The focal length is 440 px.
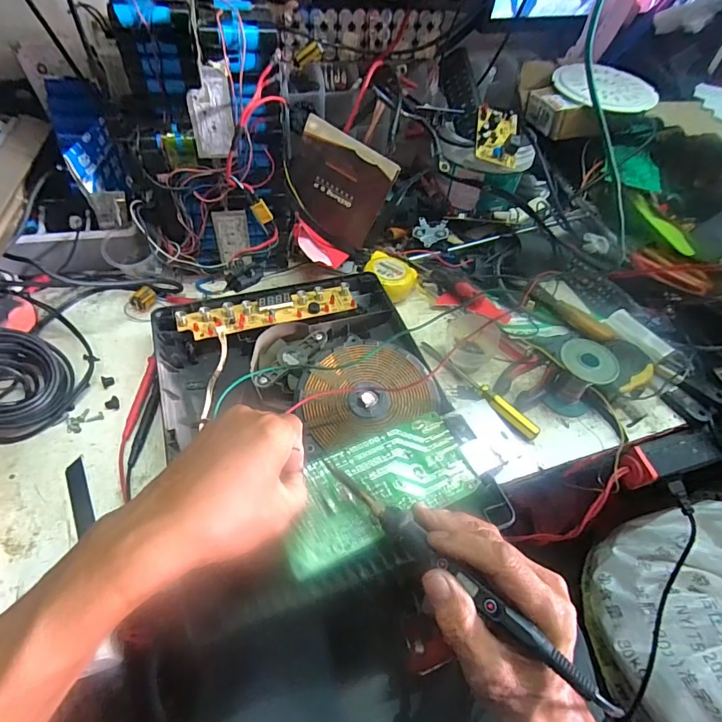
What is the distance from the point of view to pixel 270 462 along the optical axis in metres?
0.284

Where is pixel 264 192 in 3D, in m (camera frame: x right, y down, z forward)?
(-0.112, -0.197, 0.514)

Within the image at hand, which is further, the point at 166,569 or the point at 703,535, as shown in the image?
the point at 703,535

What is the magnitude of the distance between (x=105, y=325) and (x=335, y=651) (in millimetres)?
743

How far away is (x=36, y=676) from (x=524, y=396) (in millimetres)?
451

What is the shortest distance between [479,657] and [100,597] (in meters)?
0.216

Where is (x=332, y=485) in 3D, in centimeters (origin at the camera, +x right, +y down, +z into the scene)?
(-2.4, 10.4, 36.6)

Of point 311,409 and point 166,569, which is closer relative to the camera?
point 166,569

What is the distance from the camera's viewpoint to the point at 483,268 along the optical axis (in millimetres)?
602

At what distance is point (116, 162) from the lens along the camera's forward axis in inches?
20.22

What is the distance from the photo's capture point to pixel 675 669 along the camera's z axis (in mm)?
477

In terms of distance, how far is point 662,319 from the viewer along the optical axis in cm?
56.3

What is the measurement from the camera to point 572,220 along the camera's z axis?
649 mm

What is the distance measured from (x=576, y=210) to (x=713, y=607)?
52.7 cm

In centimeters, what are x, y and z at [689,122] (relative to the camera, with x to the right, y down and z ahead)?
(43.9, -31.9, 58.8)

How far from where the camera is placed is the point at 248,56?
401 millimetres

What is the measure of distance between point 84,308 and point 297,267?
0.890 ft

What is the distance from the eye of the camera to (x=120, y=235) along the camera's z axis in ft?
1.744

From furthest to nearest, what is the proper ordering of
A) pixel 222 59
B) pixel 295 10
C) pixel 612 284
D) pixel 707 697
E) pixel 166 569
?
pixel 612 284 → pixel 295 10 → pixel 707 697 → pixel 222 59 → pixel 166 569

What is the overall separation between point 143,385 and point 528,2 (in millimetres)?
724

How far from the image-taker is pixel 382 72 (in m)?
0.577

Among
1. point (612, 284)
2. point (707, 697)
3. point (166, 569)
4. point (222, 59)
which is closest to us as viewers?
point (166, 569)
